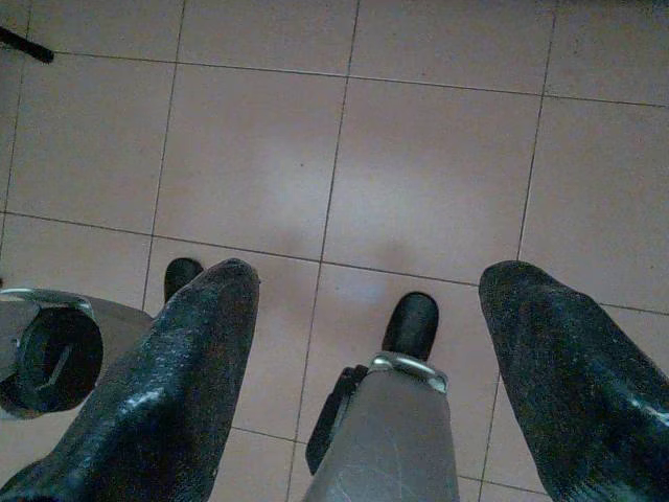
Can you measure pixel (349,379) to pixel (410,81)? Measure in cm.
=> They're about 50.3 centimetres apart.
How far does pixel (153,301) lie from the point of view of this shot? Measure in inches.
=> It's roughly 28.7 inches from the lens.
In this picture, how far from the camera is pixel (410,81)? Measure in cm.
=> The depth is 65.6 centimetres.
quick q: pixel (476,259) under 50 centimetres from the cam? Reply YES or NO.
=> NO.
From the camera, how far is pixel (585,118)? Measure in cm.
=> Roughly 61.6 centimetres from the viewpoint.
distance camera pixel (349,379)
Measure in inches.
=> Around 12.4 inches.
